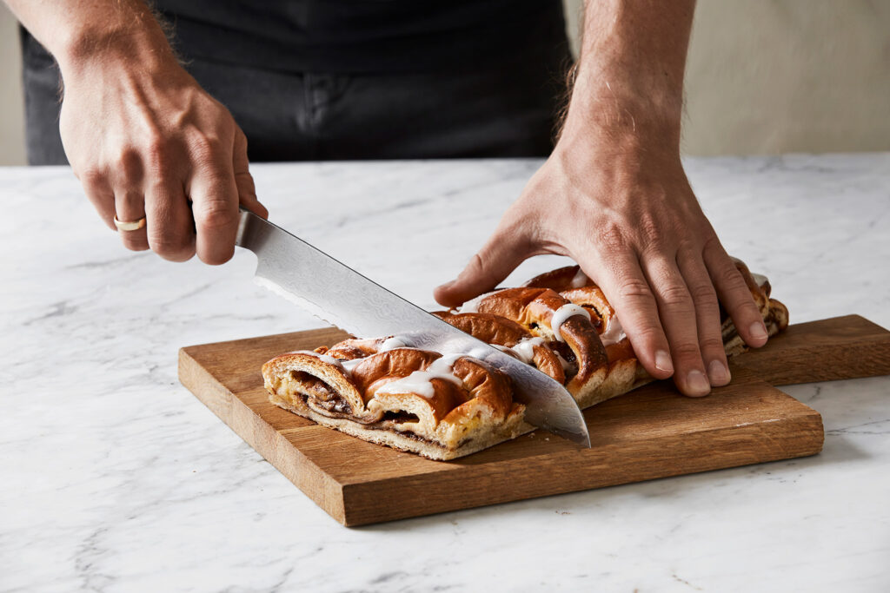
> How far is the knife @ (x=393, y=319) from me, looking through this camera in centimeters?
88.1
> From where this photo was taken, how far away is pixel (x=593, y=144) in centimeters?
96.9
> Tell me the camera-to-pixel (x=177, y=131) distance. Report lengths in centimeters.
91.2
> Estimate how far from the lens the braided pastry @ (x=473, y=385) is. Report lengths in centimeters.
81.3
